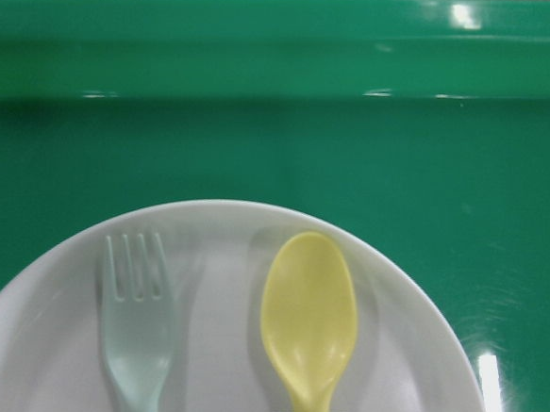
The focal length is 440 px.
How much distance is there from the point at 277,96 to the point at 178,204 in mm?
54

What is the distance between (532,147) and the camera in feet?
0.552

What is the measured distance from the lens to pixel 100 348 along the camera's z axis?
0.156 metres

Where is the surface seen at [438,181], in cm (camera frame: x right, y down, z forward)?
(6.2, -0.9, 16.7)

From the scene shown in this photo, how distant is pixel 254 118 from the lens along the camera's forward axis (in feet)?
0.540

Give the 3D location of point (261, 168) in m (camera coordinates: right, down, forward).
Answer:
(-0.005, -0.014, 0.164)

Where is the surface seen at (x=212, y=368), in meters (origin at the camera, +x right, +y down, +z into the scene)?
(-0.022, 0.058, 0.158)

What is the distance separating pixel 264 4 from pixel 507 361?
0.155 metres

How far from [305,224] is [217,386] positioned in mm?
66

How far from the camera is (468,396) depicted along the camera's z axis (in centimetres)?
14.7

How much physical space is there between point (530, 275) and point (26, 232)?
0.621 ft

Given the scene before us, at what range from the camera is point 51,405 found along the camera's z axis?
155mm

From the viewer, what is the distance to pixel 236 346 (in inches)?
6.22

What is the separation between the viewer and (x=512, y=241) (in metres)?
0.167

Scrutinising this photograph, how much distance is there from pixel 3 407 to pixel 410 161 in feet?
0.558

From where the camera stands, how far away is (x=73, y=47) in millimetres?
137

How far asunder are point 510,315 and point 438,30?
108 mm

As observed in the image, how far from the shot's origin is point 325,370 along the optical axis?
0.478 ft
